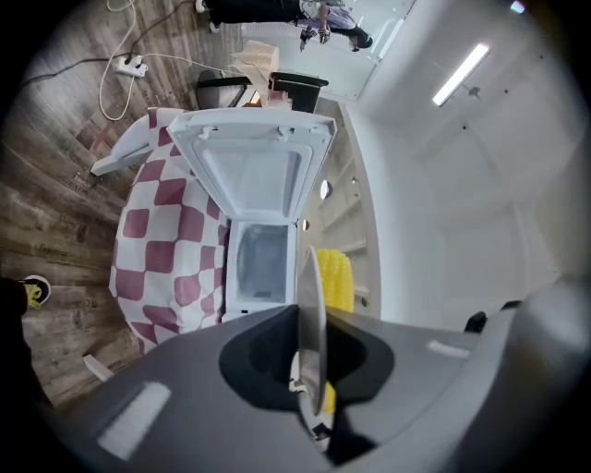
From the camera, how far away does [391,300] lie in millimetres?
1457

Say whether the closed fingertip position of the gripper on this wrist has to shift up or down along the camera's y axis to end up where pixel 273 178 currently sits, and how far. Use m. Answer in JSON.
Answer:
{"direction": "up", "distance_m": 0.176}

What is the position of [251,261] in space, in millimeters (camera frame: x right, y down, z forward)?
(-168, 90, 481)

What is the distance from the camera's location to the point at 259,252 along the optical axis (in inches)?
19.36

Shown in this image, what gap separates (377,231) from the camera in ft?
5.301

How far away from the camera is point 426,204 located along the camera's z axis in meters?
1.943

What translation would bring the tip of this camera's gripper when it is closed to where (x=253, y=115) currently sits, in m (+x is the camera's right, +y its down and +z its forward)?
(-0.068, -0.216, 0.038)

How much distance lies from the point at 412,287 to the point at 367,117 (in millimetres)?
3370

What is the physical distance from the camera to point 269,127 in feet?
0.522

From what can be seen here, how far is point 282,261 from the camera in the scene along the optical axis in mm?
493

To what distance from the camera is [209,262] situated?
0.346 m

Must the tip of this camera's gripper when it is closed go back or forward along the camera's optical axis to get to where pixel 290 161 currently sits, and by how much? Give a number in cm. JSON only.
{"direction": "forward", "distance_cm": 11.9}

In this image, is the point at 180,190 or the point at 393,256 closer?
the point at 180,190

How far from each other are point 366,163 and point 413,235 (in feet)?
4.236

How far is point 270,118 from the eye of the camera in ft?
0.498

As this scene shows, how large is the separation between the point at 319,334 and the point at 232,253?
17.56 inches

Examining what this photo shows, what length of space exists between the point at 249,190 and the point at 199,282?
0.846 ft

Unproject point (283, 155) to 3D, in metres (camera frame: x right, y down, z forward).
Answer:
(-0.026, -0.137, 0.214)

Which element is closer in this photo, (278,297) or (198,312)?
(198,312)

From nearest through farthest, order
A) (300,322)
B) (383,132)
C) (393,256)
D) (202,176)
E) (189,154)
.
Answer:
(300,322), (189,154), (202,176), (393,256), (383,132)

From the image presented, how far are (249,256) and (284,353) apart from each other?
1.418 ft

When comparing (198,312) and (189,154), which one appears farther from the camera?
(198,312)

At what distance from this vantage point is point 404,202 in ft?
6.075

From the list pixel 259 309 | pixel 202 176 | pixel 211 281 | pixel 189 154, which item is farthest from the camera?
pixel 259 309

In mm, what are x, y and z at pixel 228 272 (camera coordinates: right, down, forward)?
(-239, 121, 441)

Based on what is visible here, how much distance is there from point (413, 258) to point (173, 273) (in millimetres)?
2391

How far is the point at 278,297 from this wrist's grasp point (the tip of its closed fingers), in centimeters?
39.2
